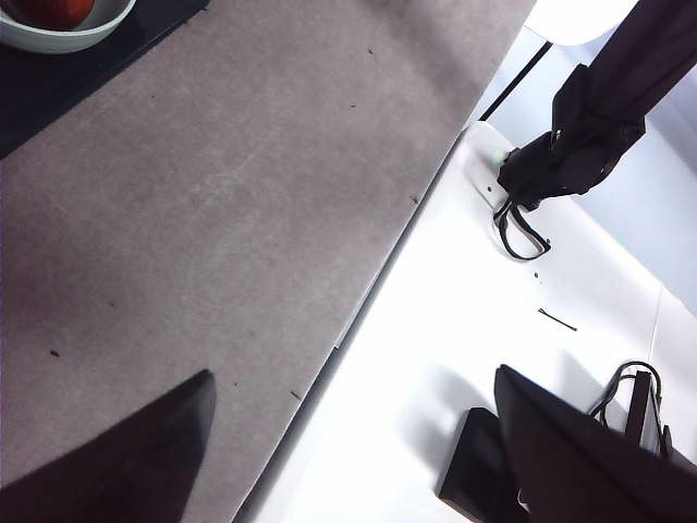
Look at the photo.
Operator: Right or left: which way would the red-yellow apple seen at (59, 15) need to move to be horizontally centred in the frame?
Robot: right
Operator: Say the robot moves its gripper 10 centimeters forward in the direction it's pointing. Would the fingertips end up past where they'd be level with the bowl seen at (23, 37)? Write 1 for yes and 0 for no.
Robot: 0
Operator: Is the gripper to the right or left of the bowl seen at (23, 37) in the image?
Robot: right
